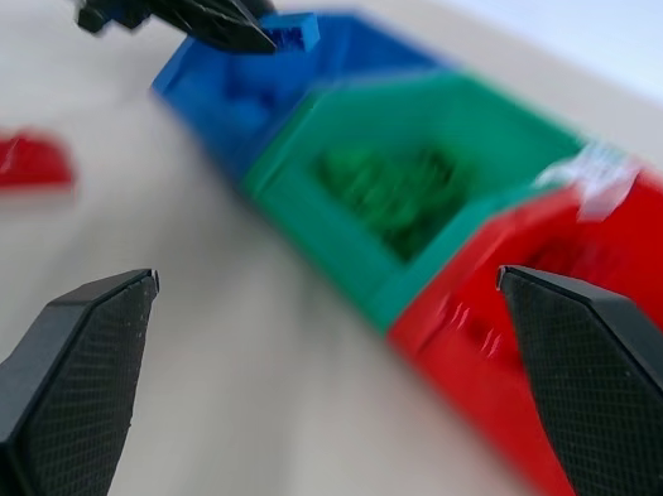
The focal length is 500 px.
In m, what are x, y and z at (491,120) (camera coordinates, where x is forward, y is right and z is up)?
(0.328, 0.103, 0.083)

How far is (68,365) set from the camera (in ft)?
0.20

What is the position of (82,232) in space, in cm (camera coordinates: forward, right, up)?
(25.8, -13.2, 0.8)

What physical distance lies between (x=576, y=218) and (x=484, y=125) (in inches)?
4.14

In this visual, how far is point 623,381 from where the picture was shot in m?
0.07

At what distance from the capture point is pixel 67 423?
2.44 inches

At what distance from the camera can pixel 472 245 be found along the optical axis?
208 mm

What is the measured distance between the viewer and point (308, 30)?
246 millimetres

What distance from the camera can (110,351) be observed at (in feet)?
0.25

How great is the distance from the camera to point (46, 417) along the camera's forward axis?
0.06 meters

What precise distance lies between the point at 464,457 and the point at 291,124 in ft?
0.59

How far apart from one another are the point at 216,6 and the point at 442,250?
0.16 metres

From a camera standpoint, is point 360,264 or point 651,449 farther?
point 360,264

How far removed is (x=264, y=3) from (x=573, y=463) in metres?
0.25

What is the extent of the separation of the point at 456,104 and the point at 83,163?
24.5cm

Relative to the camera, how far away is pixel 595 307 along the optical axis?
7.5cm

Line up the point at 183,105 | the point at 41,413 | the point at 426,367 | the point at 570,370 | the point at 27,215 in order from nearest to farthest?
the point at 41,413 → the point at 570,370 → the point at 426,367 → the point at 27,215 → the point at 183,105

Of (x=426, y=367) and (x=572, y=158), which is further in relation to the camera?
(x=572, y=158)

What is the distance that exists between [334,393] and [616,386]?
0.523 ft

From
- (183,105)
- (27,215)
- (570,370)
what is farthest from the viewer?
(183,105)

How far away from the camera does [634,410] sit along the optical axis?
66 millimetres

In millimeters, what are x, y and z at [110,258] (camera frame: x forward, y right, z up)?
(249, -112, -5)
